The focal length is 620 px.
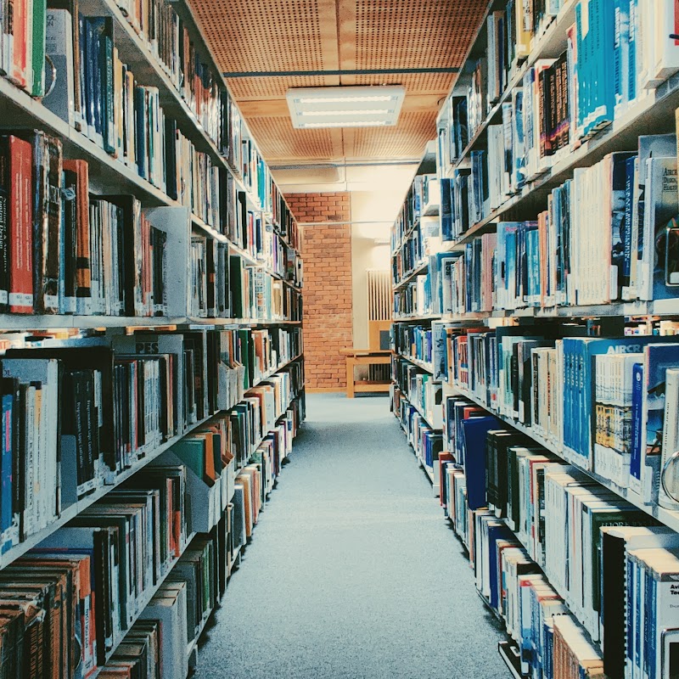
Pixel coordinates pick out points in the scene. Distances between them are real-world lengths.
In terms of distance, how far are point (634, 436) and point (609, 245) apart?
40 cm

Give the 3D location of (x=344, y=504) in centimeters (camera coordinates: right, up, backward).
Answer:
(3, -107, -404)

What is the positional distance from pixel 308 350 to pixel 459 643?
828cm

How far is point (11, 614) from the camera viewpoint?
102cm

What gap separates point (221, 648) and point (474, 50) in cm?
269

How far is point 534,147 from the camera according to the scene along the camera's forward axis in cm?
181

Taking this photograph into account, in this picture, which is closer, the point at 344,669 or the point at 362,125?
the point at 344,669

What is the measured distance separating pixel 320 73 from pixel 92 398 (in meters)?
4.44

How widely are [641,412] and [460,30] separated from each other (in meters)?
4.06

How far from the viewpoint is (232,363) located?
296 cm

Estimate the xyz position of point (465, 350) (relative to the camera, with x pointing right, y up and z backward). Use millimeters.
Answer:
(616, -56, -3037)

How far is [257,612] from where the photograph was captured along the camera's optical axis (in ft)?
8.34

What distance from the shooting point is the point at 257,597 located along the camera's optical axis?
2676 mm

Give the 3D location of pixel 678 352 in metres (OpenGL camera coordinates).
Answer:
(0.61, -0.02, -1.11)

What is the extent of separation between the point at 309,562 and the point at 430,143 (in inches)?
110

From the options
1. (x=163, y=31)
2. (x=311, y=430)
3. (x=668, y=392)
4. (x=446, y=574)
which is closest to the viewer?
(x=668, y=392)

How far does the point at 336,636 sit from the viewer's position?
91.3 inches

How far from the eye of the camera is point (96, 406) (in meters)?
1.37

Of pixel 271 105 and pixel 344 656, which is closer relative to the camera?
pixel 344 656

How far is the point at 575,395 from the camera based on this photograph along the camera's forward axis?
1503mm

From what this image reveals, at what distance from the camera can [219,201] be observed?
294 cm

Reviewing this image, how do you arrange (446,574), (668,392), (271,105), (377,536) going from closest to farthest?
(668,392) → (446,574) → (377,536) → (271,105)
